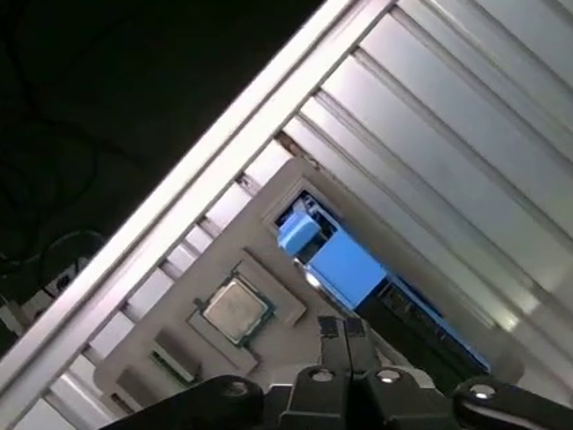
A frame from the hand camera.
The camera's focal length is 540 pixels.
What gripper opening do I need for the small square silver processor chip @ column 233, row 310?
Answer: 3 centimeters
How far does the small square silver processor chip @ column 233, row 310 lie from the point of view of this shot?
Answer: 35 centimeters
